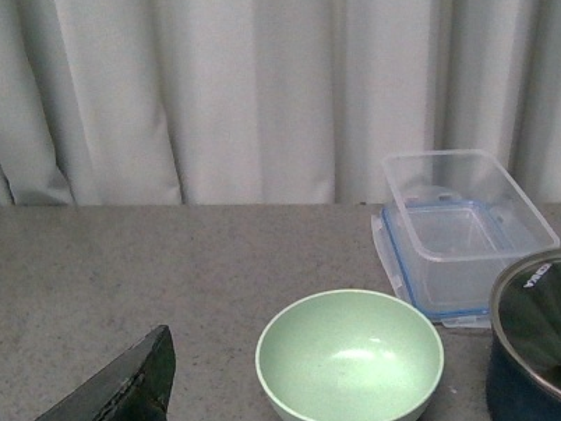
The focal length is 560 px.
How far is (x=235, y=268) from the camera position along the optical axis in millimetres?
589

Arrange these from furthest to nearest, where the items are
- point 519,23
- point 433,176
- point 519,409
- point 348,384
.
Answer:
point 433,176
point 519,23
point 348,384
point 519,409

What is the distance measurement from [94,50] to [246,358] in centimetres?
36.0

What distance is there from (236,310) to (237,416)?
0.405ft

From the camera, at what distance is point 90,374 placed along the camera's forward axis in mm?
476

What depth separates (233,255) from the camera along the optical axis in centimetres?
61.0

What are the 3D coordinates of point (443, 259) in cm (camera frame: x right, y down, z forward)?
(13.4, 4.1, 44.6)

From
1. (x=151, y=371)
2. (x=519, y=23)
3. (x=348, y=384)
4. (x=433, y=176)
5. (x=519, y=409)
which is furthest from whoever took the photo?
(x=433, y=176)

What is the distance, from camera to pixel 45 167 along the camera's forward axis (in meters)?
0.698

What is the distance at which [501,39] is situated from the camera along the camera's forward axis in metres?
0.580

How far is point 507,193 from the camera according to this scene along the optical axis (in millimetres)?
588

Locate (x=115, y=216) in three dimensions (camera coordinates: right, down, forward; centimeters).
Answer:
(-19.8, 0.8, 70.2)

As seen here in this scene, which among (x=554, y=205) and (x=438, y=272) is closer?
(x=438, y=272)

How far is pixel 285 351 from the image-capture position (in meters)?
0.423

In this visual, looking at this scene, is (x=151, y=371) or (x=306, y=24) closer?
(x=151, y=371)

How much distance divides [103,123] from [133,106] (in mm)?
41

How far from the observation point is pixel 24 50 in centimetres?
63.5

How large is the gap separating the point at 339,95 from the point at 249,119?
0.108 metres

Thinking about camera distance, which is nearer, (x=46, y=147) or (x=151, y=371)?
(x=151, y=371)

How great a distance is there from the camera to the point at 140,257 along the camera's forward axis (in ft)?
2.039

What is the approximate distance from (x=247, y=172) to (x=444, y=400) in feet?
1.218

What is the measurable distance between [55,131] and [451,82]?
0.475 metres

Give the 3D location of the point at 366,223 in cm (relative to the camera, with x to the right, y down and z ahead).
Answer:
(10.2, 1.6, 64.9)
